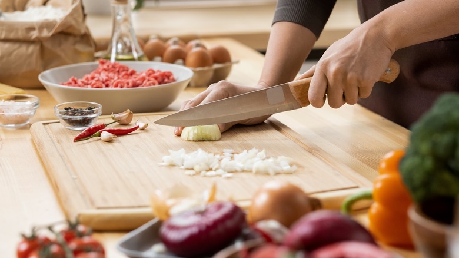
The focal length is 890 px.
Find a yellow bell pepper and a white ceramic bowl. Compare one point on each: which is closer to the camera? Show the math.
Yellow bell pepper: pixel (388, 204), depth ≈ 90.1 cm
White ceramic bowl: pixel (117, 94), depth ≈ 137.8 cm
Comparison: 90.1 < 137.8
Closer: yellow bell pepper
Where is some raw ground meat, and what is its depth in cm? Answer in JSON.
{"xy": [120, 77], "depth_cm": 145.3}
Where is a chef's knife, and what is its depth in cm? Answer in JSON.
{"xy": [255, 103], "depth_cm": 123.5}
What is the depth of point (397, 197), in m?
0.896
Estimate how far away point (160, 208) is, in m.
0.909
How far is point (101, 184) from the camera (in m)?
1.069
